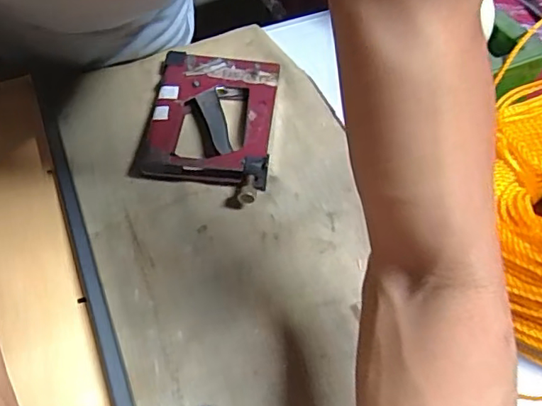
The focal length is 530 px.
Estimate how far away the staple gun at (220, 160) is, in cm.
54.4
